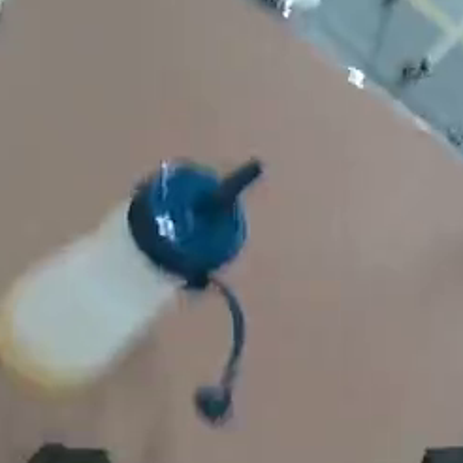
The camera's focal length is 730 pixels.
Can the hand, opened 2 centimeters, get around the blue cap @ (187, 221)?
No
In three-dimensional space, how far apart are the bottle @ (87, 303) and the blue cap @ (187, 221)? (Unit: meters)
About 0.080 meters apart.
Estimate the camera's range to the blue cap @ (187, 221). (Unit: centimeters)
Approximately 31.9 centimeters.
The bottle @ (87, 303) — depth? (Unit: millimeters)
It's about 358 millimeters away.
